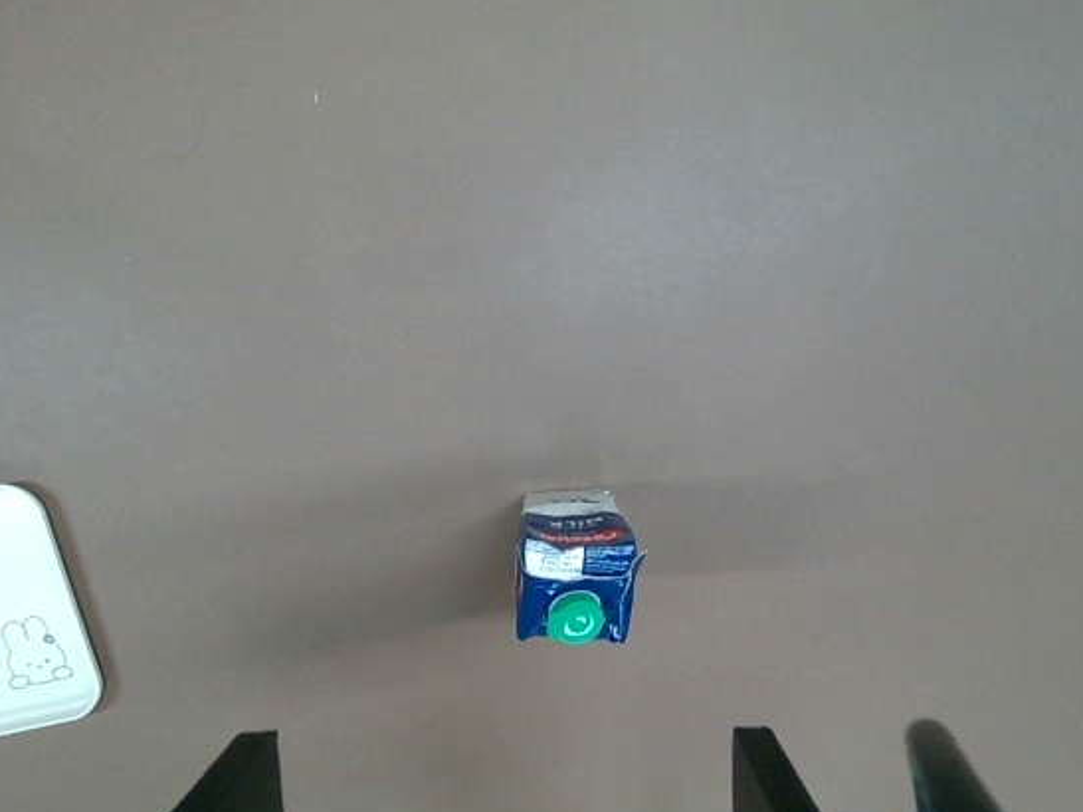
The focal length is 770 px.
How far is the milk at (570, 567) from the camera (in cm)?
45.7
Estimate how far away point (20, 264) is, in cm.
62.7
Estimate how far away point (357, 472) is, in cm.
65.1
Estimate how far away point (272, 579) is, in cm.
66.8
